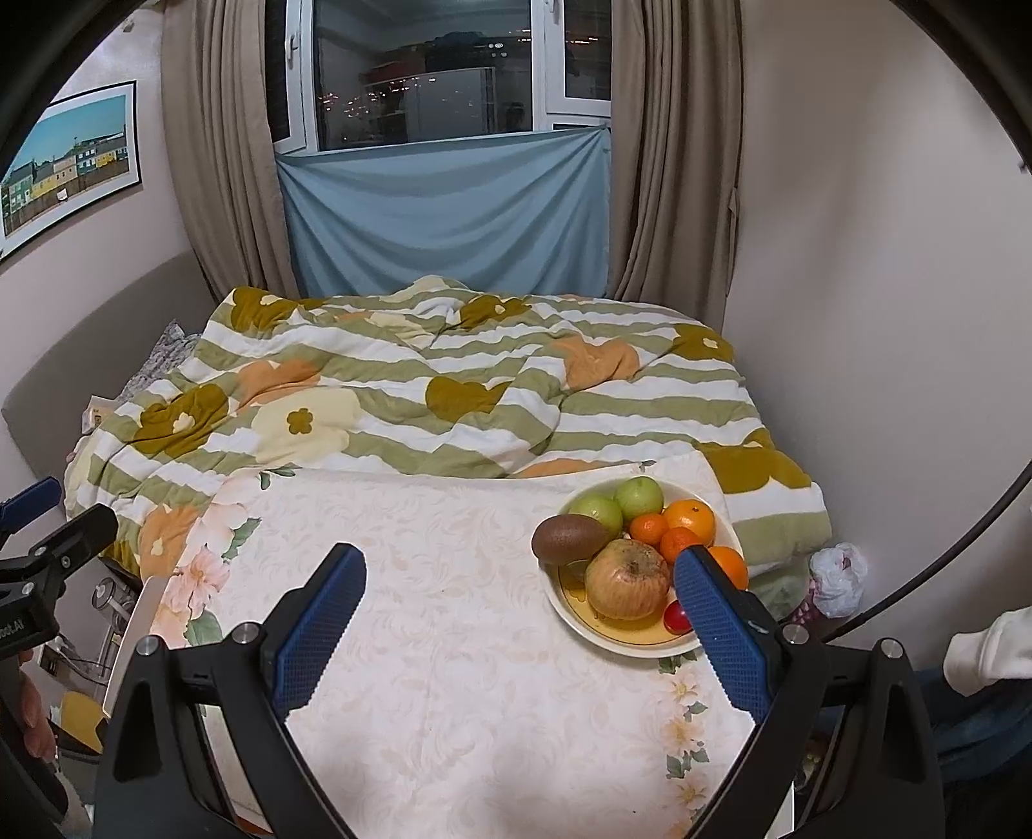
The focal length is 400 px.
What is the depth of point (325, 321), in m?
0.979
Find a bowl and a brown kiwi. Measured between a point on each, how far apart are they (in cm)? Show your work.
Bowl: at (636, 643), depth ≈ 30.0 cm
Brown kiwi: at (568, 539), depth ≈ 31.0 cm
Gap in the image plane ≈ 11.3 cm
Depth gap = 31.0 − 30.0 = 1.0 cm
Straight-line distance = √(gap in the image plane² + depth gap²) = √(11.3² + 1.0²) = 11.3 cm
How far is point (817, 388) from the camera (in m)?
0.753
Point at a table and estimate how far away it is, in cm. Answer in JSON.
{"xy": [452, 678], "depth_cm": 28.9}
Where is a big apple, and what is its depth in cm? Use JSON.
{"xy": [626, 578], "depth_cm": 28.5}
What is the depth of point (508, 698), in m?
0.276
